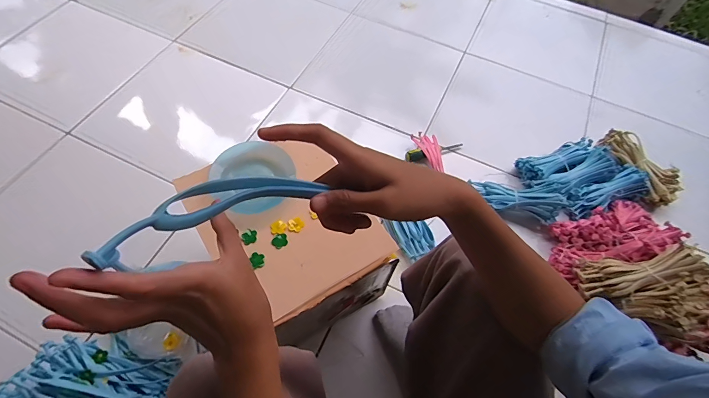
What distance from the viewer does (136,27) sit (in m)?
1.095

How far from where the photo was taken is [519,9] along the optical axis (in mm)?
1246

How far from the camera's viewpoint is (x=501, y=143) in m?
1.380

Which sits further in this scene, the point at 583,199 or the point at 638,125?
the point at 638,125

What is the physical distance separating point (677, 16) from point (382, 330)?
177.3cm

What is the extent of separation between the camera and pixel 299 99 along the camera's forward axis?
100.3 cm

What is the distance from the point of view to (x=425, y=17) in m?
1.408

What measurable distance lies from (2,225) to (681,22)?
2.352 metres

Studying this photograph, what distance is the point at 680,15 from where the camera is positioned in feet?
4.799

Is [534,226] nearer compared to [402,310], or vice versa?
[402,310]

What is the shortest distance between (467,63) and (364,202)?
1.086 m

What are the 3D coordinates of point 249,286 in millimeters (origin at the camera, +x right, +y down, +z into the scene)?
(-79, 67, 276)

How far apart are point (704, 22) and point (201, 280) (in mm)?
2134

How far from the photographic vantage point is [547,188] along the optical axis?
0.805 m

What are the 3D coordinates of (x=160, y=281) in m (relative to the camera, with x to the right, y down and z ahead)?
(-0.114, 0.049, 0.215)

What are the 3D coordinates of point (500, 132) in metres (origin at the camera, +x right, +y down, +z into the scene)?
(0.539, -0.244, 1.346)

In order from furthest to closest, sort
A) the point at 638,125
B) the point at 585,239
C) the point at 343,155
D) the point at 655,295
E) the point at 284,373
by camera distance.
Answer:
the point at 638,125, the point at 585,239, the point at 655,295, the point at 284,373, the point at 343,155

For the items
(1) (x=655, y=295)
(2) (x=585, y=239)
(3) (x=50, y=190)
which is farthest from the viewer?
(3) (x=50, y=190)

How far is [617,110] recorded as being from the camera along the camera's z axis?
1019mm

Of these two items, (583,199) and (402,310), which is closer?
(402,310)

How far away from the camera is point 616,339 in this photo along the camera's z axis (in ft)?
0.958

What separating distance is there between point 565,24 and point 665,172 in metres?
0.654

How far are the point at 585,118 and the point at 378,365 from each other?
936 millimetres
